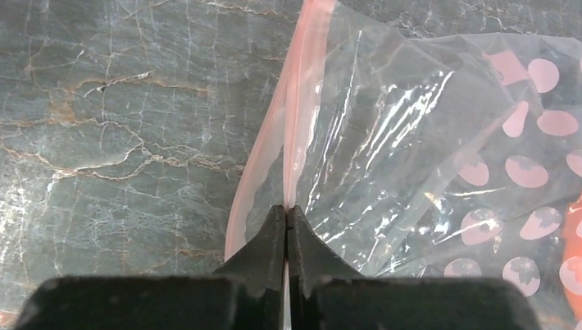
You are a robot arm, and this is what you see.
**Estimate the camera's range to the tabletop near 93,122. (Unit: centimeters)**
Maybe 17 cm.

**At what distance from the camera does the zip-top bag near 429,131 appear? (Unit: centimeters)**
The depth is 23 cm.

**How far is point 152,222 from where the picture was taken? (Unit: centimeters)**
17 cm or so.

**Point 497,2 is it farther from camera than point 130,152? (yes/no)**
yes

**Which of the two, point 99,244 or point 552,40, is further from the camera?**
I think point 552,40.

